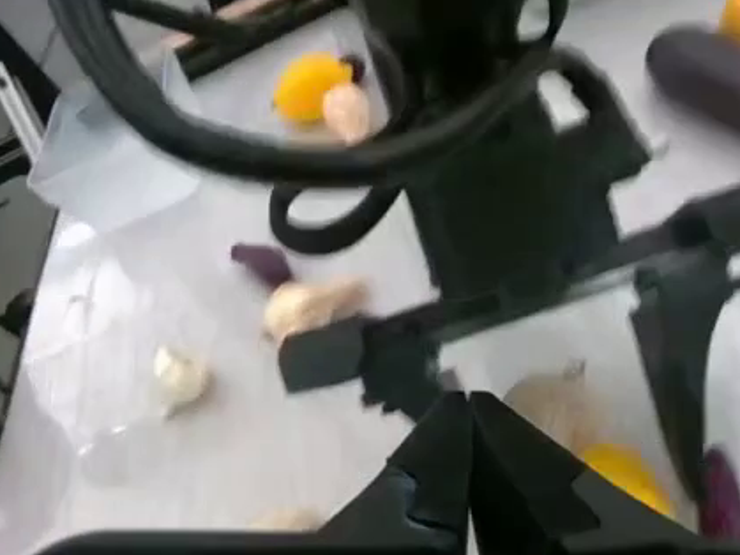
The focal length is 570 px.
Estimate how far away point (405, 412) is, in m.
0.207
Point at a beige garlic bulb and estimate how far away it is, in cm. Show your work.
Position in the image: (347, 108)
Opposite edges: (324, 114), (370, 114)
Span in pixels = 370 − 324 = 46 px
True span ≈ 3.6 cm
Depth = focal length × true span / span in pixels = 570 × 3.6 / 46 = 44.6 cm
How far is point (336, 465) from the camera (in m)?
0.293
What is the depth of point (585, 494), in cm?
6.6
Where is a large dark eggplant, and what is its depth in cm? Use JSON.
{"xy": [710, 73], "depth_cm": 33.1}
